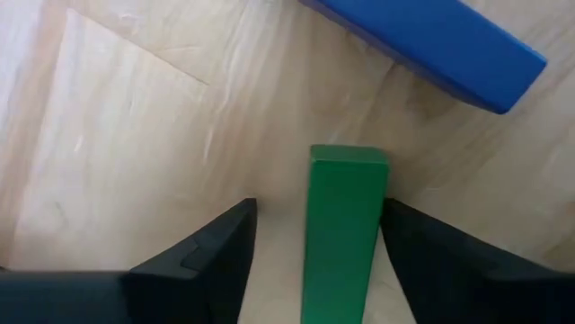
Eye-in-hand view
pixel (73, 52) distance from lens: 9.2 cm.
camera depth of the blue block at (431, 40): 6.5 cm.
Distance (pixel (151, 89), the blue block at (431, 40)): 8.4 cm.
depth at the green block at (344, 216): 9.3 cm.
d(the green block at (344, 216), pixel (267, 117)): 4.1 cm.
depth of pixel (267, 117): 9.7 cm.
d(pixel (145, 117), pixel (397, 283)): 11.8 cm.
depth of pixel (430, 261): 7.4 cm.
